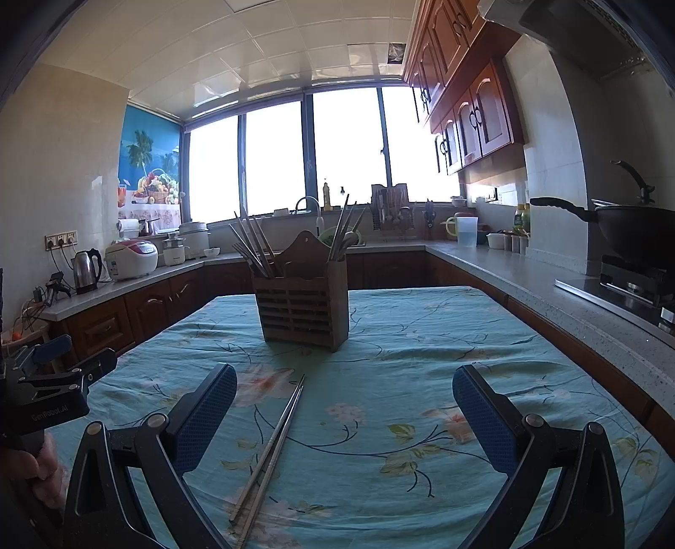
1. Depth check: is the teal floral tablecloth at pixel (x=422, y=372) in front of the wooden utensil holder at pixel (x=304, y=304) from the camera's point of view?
Yes.
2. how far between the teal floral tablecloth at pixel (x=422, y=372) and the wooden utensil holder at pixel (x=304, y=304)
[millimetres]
196 mm.
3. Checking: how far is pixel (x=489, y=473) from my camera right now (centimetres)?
14.3 cm.
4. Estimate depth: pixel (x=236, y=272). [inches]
60.0 in.
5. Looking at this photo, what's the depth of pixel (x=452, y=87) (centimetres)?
94.4 cm.
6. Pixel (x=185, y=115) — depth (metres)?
1.834 m.
